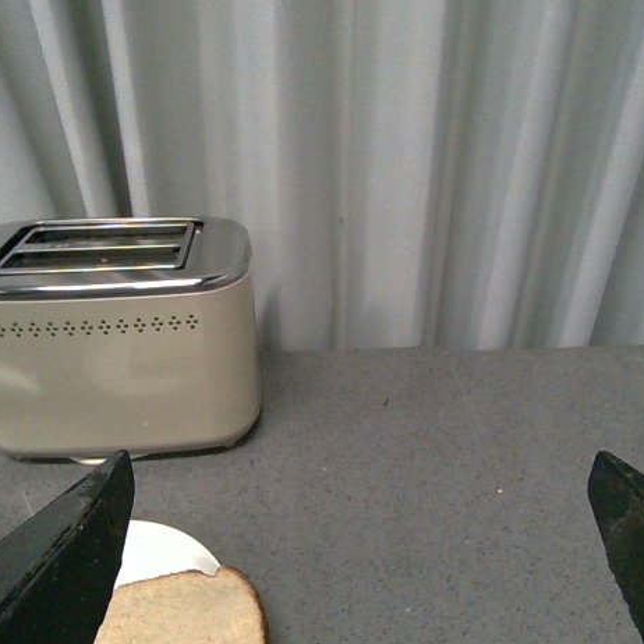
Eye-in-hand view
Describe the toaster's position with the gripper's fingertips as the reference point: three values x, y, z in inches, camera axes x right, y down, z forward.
-6.5, -1.2, 13.0

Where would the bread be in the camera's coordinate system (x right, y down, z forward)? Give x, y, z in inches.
-3.0, 7.0, 13.9

